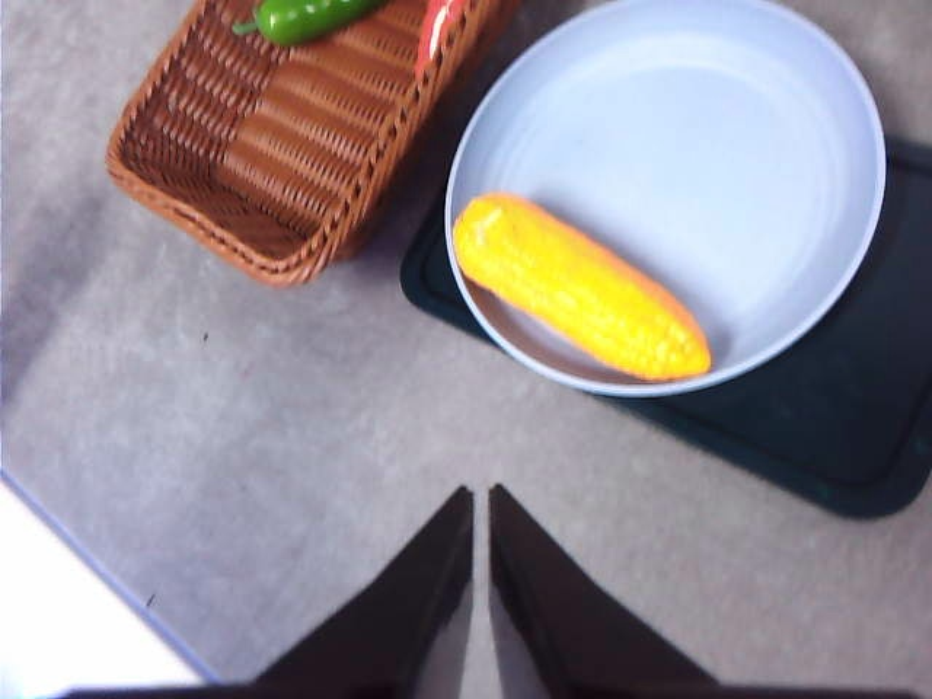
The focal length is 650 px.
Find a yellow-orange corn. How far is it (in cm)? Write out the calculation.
Location: (578, 284)
Edge pixels: (459, 215), (708, 370)
Apparent size = sqrt((708 - 459)**2 + (370 - 215)**2) = 293 px
True size ~ 13.5 cm
Distance from the camera = focal length * true size / apparent size = 650 * 13.5 / 293 = 29.9 cm
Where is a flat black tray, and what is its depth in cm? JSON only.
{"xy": [845, 423], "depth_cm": 27.6}
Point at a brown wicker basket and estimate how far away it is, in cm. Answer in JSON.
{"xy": [275, 144], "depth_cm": 42.6}
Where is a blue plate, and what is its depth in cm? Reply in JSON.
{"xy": [698, 133], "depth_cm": 33.0}
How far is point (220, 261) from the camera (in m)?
0.430
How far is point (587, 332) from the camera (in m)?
0.291
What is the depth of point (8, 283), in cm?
50.4
